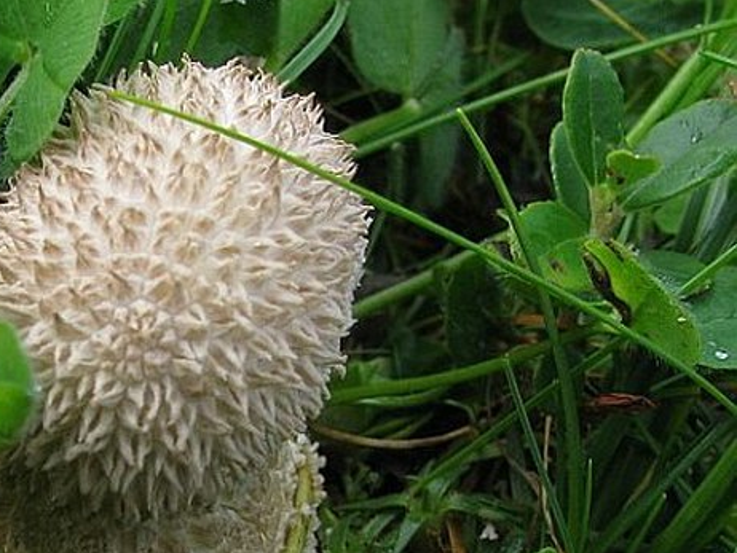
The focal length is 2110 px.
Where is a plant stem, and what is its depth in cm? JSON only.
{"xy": [447, 376], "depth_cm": 22.7}
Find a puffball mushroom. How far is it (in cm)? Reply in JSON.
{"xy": [165, 362], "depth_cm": 17.2}
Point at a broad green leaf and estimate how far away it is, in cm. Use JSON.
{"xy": [56, 69], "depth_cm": 18.7}
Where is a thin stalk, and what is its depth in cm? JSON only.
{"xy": [563, 373], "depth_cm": 21.2}
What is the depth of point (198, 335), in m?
0.172
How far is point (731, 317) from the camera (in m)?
0.209
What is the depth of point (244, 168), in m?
0.179
